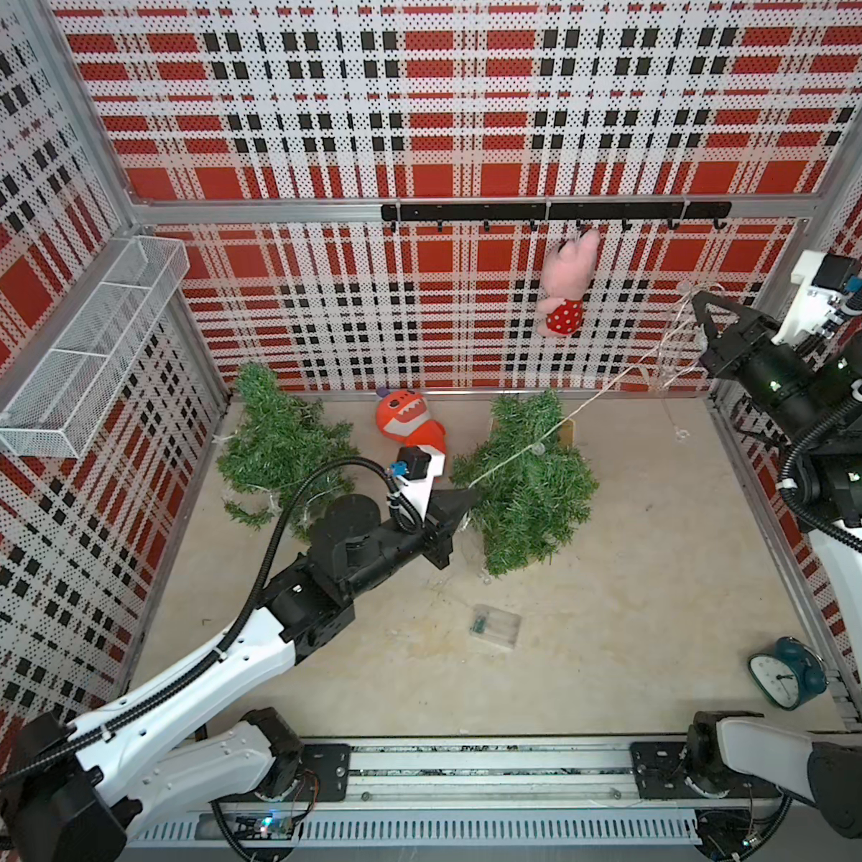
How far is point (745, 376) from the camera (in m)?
0.54
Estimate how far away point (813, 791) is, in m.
0.46
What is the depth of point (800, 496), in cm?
46.5
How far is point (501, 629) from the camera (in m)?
0.88
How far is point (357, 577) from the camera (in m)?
0.57
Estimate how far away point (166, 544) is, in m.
1.05
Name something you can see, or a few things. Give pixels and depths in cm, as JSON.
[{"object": "white wire mesh basket", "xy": [143, 286], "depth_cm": 81.6}, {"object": "black hook rail", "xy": [532, 215], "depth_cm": 90.7}]
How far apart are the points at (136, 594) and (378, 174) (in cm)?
85.2
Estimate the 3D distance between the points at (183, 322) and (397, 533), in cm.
76.3
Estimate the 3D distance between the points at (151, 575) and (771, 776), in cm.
101.5
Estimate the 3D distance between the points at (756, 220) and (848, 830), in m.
0.92
